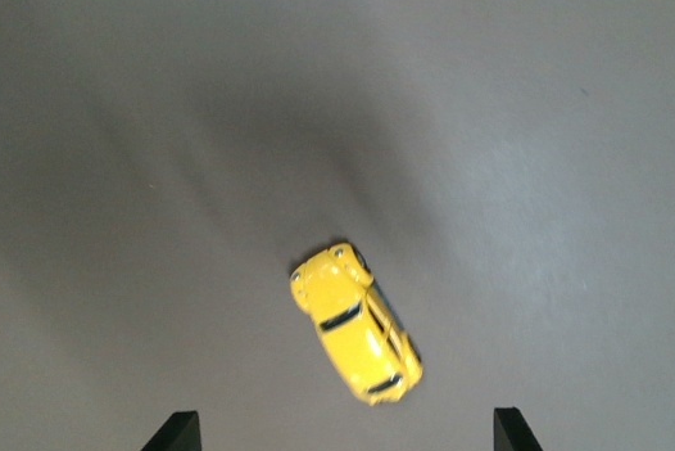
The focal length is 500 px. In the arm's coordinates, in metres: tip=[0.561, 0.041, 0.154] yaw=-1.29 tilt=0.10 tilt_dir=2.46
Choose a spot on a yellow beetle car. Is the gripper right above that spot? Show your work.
Yellow beetle car: at (334, 289)
Spot straight below the gripper: (379, 297)
Error right in the image ~ -0.025 m
Error up in the image ~ 0.008 m
Image right, in the arm's axes = (cos(yaw), sin(yaw)) = (cos(-1.29), sin(-1.29)) = (0.277, -0.961)
Image up, in the arm's axes = (-sin(yaw), cos(yaw)) = (0.961, 0.277)
Move = error right * image right + error up * image up = -0.025 * (0.277, -0.961) + 0.008 * (0.961, 0.277) = (0.001, 0.026) m
Goal = tip + move = (0.561, 0.041) + (0.001, 0.026) = (0.562, 0.067) m
Distance to move = sqrt(0.001**2 + 0.026**2) = 0.026 m
Lined up (within 0.02 m)? 0.026 >= 0.02, so no
